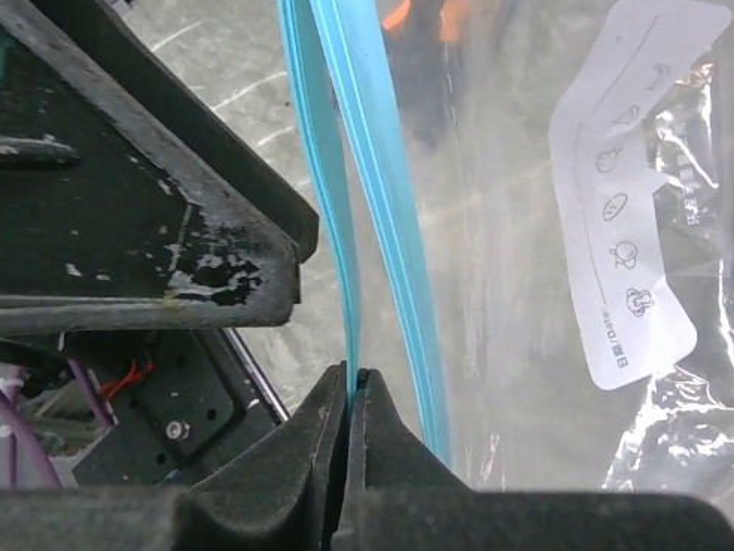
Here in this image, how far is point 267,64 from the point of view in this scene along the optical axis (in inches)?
17.21

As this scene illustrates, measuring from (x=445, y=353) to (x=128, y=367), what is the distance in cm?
19.2

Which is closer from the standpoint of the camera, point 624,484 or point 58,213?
point 58,213

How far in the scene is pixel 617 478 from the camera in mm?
284

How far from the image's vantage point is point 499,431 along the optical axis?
1.015 ft

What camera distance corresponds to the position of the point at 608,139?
333 mm

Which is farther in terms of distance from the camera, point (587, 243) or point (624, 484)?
point (587, 243)

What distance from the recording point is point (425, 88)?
1.254 ft

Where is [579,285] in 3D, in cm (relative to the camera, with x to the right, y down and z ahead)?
(10.5, 0.5, 31.6)

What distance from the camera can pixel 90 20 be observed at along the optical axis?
8.5 cm

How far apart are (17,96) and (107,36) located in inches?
0.56

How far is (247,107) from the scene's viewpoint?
0.433 meters

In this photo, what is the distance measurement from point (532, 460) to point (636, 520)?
28.5 centimetres

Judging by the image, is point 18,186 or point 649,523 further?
point 18,186

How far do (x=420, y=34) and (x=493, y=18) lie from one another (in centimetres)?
4.4

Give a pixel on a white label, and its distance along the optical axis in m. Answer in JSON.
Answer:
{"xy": [636, 185], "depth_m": 0.321}

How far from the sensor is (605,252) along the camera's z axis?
0.316 meters

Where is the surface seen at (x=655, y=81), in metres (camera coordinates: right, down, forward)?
(0.149, -0.100, 0.332)
